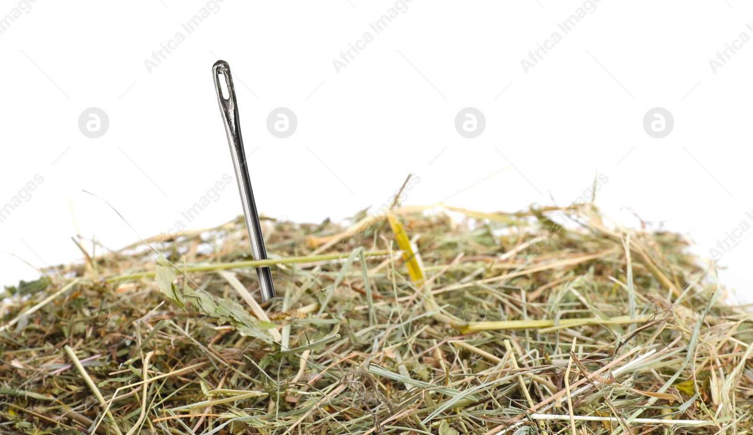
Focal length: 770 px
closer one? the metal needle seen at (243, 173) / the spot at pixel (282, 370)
The metal needle seen at (243, 173).
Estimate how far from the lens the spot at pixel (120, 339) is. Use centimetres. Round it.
20 cm.
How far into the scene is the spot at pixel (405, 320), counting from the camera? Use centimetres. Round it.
20 cm.
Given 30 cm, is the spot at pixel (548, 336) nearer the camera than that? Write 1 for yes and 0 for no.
1
